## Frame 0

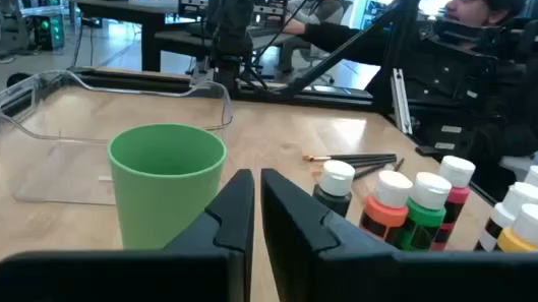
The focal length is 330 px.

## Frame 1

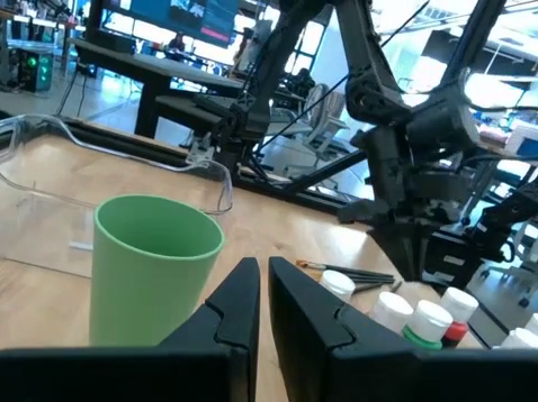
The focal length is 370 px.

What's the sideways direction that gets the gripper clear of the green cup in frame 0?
Right
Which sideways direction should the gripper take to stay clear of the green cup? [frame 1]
Right
